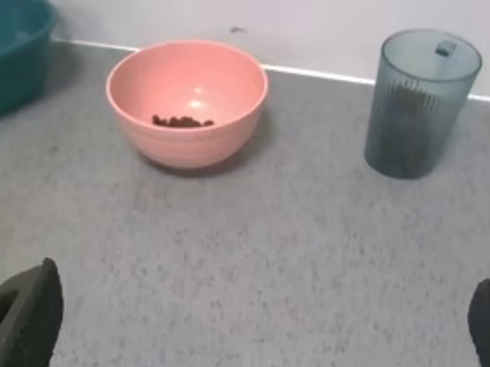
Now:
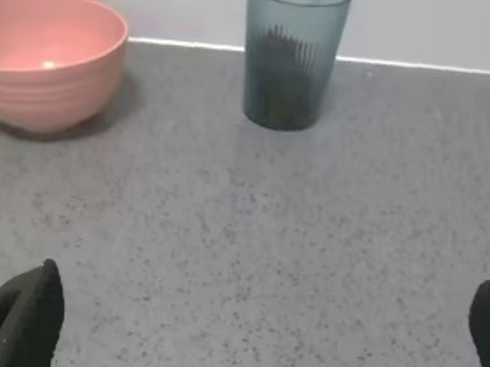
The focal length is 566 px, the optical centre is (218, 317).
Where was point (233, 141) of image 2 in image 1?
[351, 187]
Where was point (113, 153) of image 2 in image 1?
[244, 194]
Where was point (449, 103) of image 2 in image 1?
out of view
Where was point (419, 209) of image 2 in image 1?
out of view
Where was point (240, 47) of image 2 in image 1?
[370, 79]
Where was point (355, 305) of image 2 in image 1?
[438, 366]
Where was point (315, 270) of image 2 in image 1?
[408, 328]
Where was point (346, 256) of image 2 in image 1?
[438, 317]
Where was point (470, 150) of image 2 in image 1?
out of view
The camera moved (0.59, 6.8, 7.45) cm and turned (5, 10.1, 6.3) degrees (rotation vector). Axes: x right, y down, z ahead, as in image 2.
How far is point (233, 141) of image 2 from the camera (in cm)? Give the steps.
In image 1: (351, 187)
Lens distortion: small
Without the rotation = (351, 187) rotated by (-5, -10.1, -6.3) degrees = (236, 233)
Disparity in y = 233 - 141 = 92 px
Pixels from centre = 233 - 317 = -84 px
Depth = (focal length × move down - pixels from centre × move ahead) / disparity = (566 × 6.8 - (-84) × 7.45) / 92 = (3848.8 - (-625.8)) / 92 = 4474.6 / 92 = 48.6 cm
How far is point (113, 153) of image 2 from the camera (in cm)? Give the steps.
In image 1: (244, 194)
Lens distortion: small
Without the rotation = (244, 194) rotated by (-5, -10.1, -6.3) degrees = (133, 247)
Disparity in y = 247 - 153 = 94 px
Pixels from centre = 247 - 317 = -70 px
Depth = (focal length × move down - pixels from centre × move ahead) / disparity = (566 × 6.8 - (-70) × 7.45) / 94 = (3848.8 - (-521.5)) / 94 = 4370.3 / 94 = 46.5 cm
